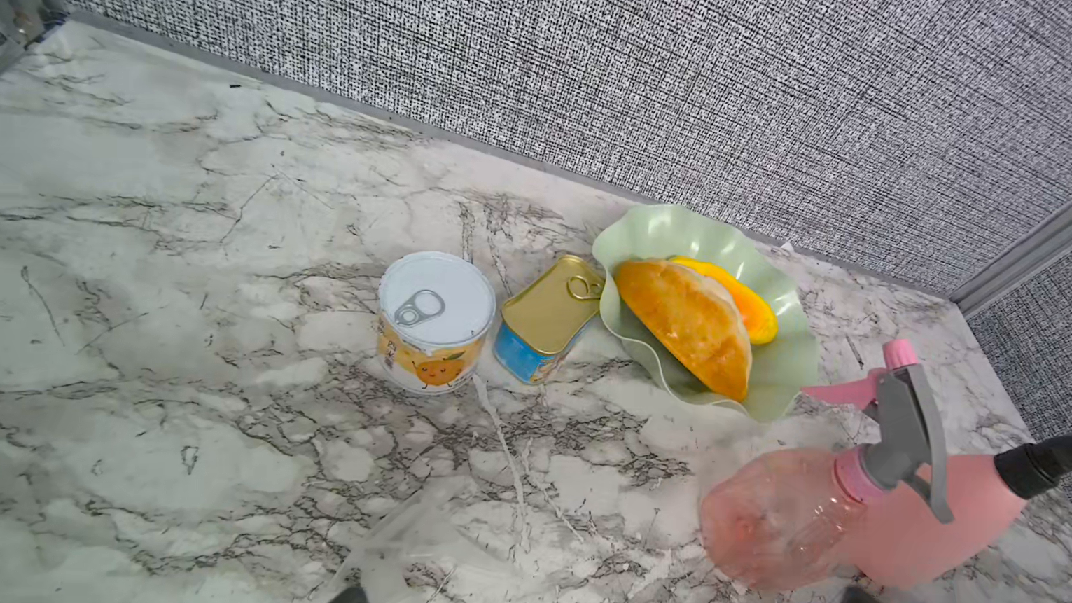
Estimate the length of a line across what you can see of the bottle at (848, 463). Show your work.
Physical size ≈ 16.9 cm
Edge pixels: (701, 530), (940, 422)
Apparent size = √((940 - 701)² + (530 - 422)²) = 262 px
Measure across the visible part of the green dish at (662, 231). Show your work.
Physical size ≈ 21.2 cm
Edge pixels: (616, 222), (793, 400)
Apparent size = √((793 - 616)² + (400 - 222)²) = 251 px
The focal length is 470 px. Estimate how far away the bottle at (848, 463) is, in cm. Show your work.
Depth = focal length · physical size / apparent size = 470 · 16.9 / 262 = 30.3 cm
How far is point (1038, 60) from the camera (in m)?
0.482
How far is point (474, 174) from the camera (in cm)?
45.5
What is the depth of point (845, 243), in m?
0.663
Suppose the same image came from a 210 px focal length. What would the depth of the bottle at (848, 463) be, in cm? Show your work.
Depth = focal length · physical size / apparent size = 210 · 16.9 / 262 = 13.5 cm
